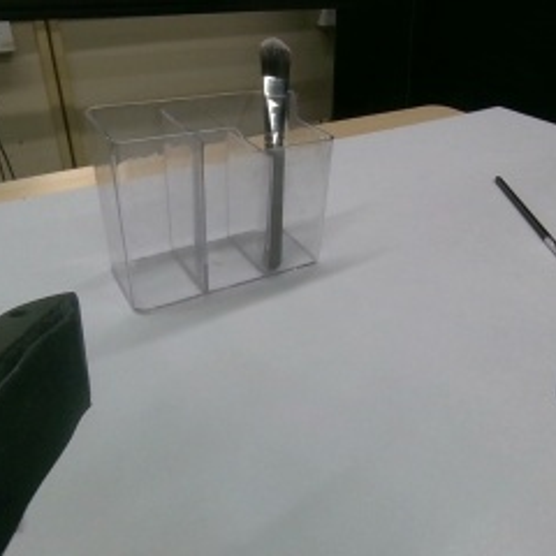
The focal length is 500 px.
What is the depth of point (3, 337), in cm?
7.4
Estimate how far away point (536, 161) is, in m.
0.513
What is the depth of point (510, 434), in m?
0.226
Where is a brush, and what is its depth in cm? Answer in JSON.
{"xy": [274, 52], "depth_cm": 30.7}
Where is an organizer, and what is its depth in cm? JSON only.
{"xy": [186, 165], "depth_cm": 25.0}
